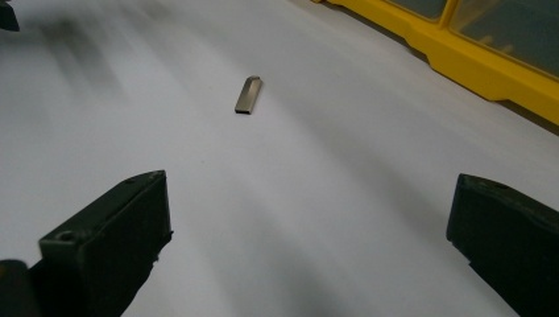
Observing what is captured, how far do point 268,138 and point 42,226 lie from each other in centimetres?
15.3

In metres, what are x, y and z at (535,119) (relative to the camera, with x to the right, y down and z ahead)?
(0.171, -0.026, 0.190)

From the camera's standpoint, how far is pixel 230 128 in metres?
0.210

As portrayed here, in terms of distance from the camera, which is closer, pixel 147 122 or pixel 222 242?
pixel 222 242

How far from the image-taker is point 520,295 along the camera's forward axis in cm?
6.8

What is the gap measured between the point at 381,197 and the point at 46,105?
280 mm

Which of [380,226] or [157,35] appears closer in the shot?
[380,226]

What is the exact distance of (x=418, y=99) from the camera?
209 mm

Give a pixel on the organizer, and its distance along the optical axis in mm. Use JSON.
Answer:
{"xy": [487, 65], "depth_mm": 190}

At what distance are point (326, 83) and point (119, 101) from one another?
0.565ft

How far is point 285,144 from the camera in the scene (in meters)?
0.196

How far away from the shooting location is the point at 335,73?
23.3cm

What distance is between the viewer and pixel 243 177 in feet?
0.605

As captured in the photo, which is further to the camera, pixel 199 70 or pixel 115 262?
pixel 199 70

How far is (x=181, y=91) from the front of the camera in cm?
23.8

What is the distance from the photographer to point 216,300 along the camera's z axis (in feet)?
0.472

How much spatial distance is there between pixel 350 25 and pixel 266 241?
0.217 meters

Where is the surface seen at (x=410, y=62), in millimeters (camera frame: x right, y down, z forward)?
(107, -78, 233)
